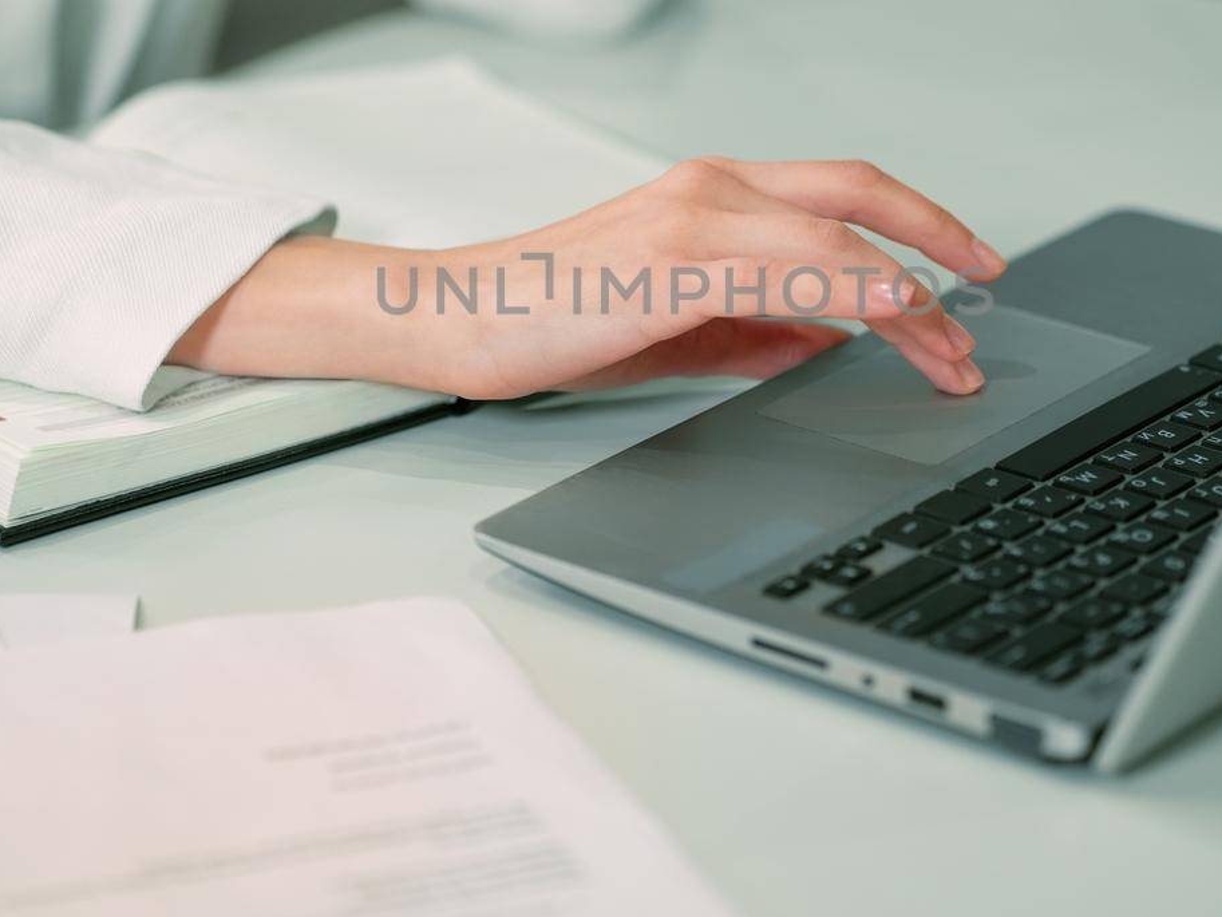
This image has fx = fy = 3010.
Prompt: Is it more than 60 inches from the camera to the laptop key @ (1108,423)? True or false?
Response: False.

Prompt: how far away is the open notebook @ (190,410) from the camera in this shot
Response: Approximately 95.2 centimeters.

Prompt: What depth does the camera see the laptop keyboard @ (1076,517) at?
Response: Approximately 87.7 centimeters.

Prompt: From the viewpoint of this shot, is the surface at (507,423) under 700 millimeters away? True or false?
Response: False.

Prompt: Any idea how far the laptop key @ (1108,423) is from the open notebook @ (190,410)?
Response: Approximately 28.9 centimeters.

